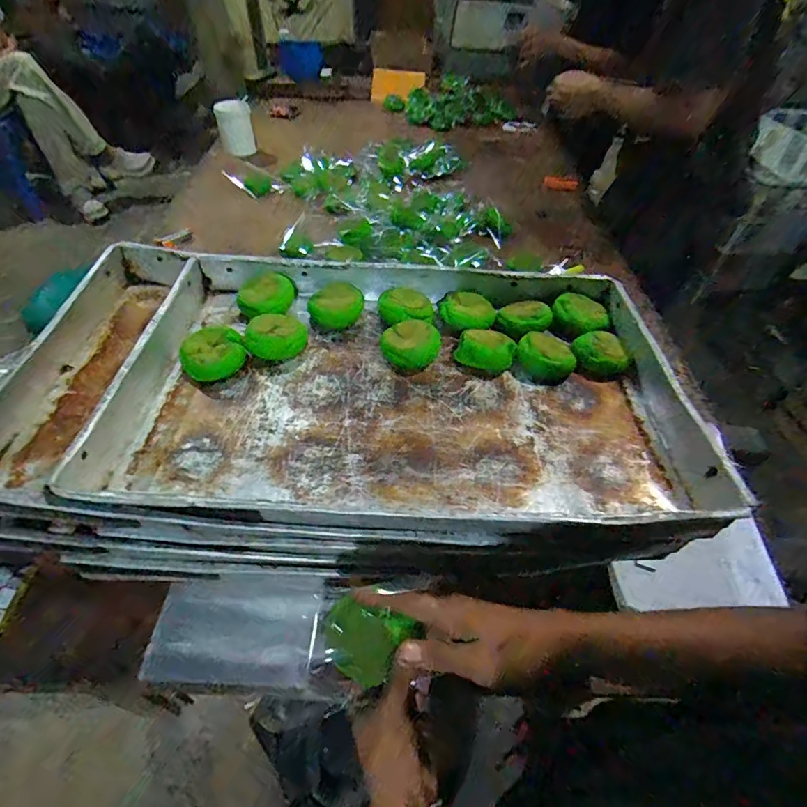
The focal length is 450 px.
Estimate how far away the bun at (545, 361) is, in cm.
60.6
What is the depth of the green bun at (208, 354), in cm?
57.1
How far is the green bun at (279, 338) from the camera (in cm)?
59.8
